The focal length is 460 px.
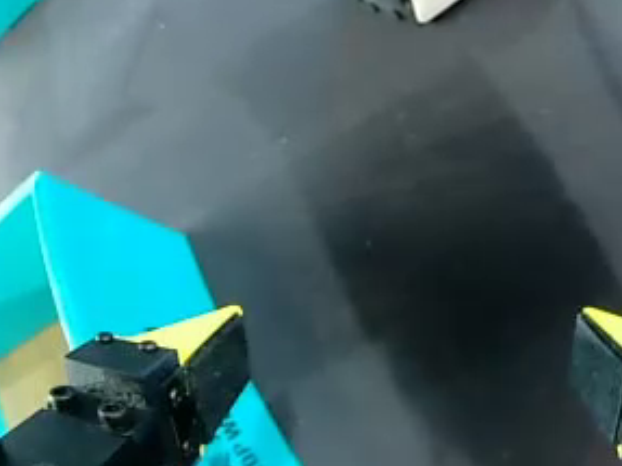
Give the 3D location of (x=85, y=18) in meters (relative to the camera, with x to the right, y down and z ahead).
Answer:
(-0.267, -0.219, 0.433)

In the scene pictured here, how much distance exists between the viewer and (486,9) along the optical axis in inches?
11.64

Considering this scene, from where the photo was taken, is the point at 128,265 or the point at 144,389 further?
the point at 128,265

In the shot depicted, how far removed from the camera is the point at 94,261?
0.712 ft

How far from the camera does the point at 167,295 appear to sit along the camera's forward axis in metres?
0.267

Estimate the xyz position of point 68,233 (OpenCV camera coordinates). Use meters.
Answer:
(-0.121, 0.006, 0.206)

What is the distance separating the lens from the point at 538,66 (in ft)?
0.907

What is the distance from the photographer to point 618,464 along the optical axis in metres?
0.217

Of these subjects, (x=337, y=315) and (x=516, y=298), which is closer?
(x=516, y=298)

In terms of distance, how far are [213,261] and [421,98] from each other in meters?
0.185

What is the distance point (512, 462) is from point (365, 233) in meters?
0.176

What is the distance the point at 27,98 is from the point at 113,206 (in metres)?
0.301

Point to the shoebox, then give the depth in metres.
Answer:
[100,272], 0.218 metres

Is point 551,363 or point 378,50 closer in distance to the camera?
point 551,363

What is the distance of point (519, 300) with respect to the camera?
257 mm

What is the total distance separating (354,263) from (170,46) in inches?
10.07

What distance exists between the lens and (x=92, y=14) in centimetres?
43.0

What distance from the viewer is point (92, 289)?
20.4cm
